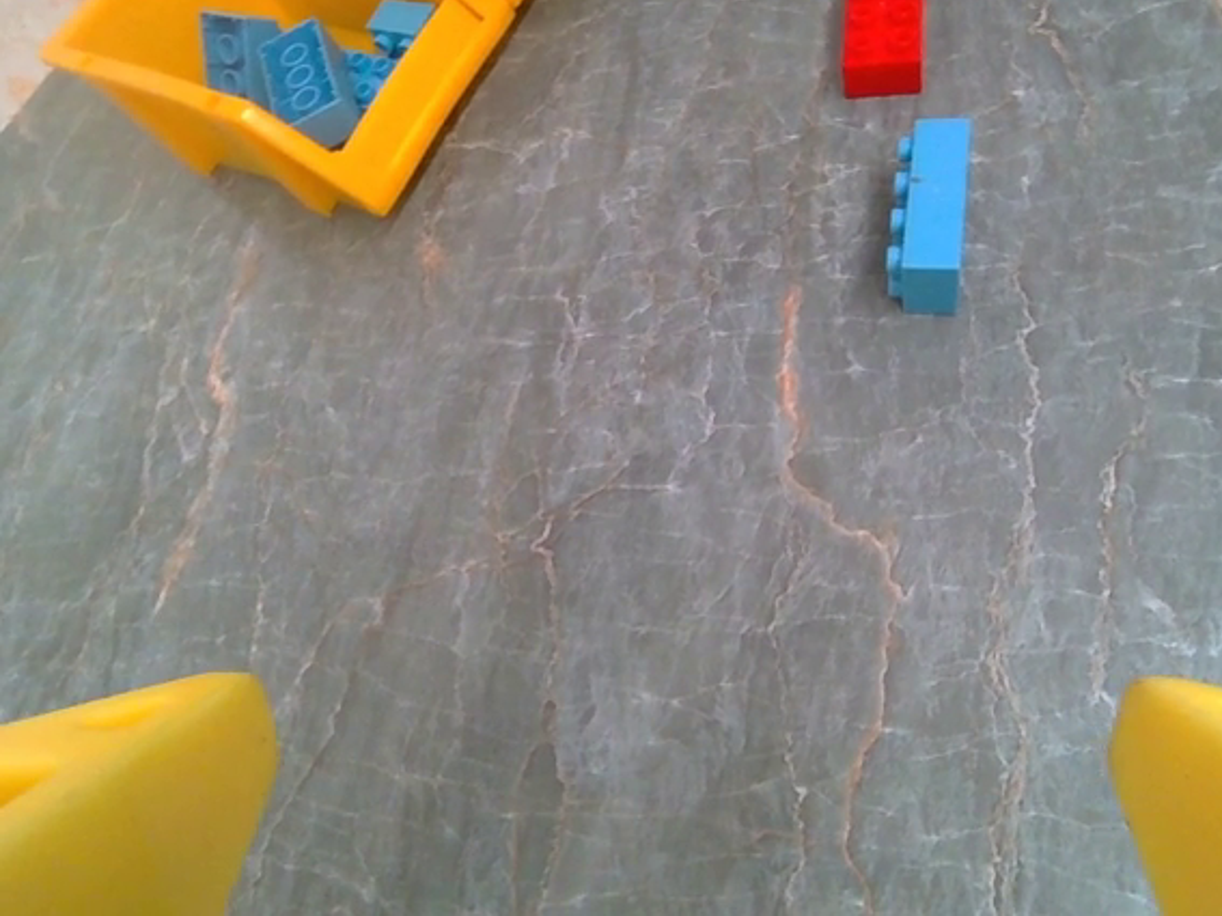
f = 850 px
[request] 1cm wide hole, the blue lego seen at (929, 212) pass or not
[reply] no
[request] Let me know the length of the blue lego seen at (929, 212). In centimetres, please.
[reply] Roughly 7.0cm at its longest.
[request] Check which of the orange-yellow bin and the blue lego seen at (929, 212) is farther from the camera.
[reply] The orange-yellow bin is the farther one.
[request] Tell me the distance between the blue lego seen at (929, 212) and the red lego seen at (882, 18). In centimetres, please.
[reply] roughly 10.9cm
